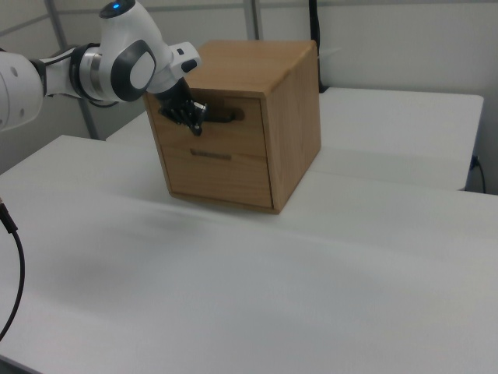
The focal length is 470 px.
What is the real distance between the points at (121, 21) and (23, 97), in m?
0.26
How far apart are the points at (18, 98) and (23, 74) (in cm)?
3.6
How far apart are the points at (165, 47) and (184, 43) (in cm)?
7.2
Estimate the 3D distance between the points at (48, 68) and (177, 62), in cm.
23.8
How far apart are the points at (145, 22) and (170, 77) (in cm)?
12.0
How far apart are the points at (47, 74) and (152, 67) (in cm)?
17.9
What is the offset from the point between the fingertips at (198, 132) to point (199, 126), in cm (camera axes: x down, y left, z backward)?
-1.0, -0.6, 2.3
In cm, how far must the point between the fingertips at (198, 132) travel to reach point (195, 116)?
5.4
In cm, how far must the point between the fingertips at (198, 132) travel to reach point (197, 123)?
5.9
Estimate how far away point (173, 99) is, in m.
0.98
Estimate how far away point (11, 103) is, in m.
0.63
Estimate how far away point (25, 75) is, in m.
0.64
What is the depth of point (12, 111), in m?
0.63
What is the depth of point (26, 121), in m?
0.67
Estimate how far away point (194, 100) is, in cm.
102.5
